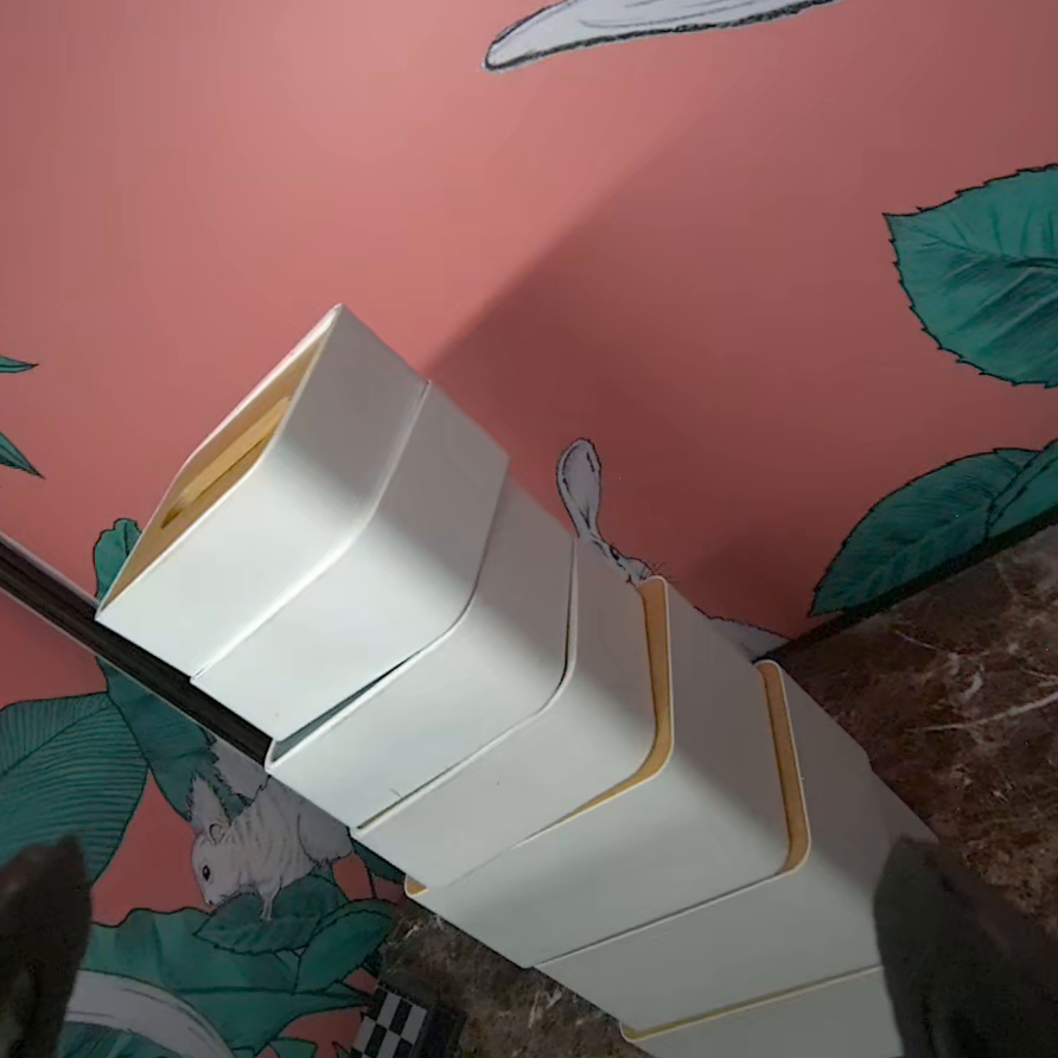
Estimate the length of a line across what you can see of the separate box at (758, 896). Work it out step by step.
Actual size ≈ 19.5 cm
Edge pixels: (668, 1023), (862, 750)
Apparent size = √((862 - 668)² + (1023 - 750)²) = 335 px
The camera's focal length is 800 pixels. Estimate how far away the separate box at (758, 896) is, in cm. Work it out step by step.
Distance = focal length · actual size / apparent size = 800 · 19.5 / 335 = 46.6 cm
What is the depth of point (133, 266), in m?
0.728
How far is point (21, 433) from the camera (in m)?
0.859
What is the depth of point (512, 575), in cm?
38.9
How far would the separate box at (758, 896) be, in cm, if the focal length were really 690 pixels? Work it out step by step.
Distance = focal length · actual size / apparent size = 690 · 19.5 / 335 = 40.2 cm
